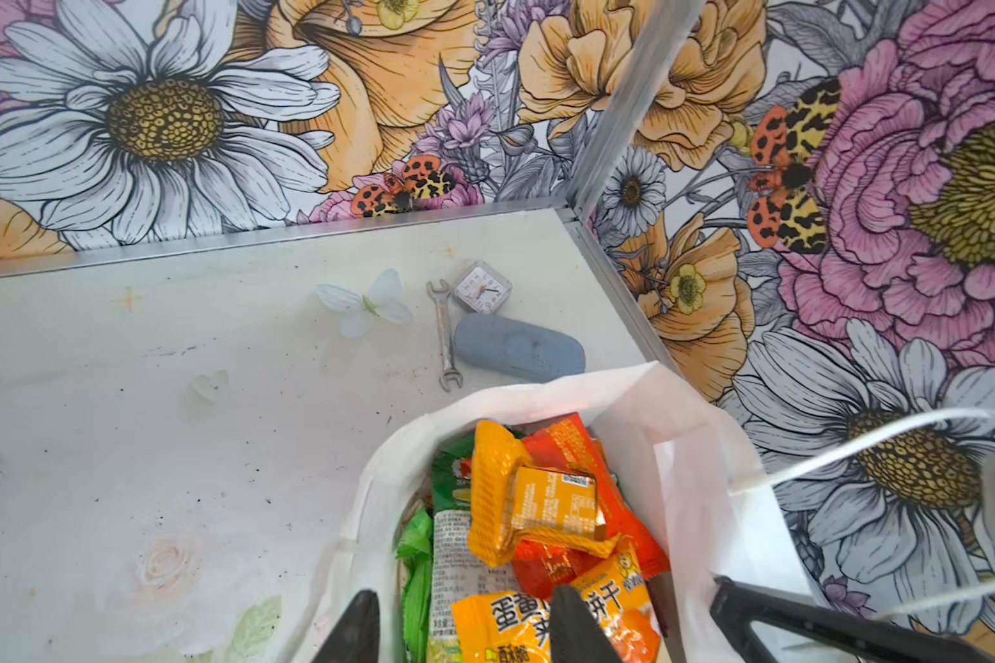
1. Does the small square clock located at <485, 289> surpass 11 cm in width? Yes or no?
No.
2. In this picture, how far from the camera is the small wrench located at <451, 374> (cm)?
50.1 cm.
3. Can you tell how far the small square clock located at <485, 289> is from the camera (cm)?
54.7 cm.
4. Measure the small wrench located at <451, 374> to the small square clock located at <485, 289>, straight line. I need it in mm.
118 mm.
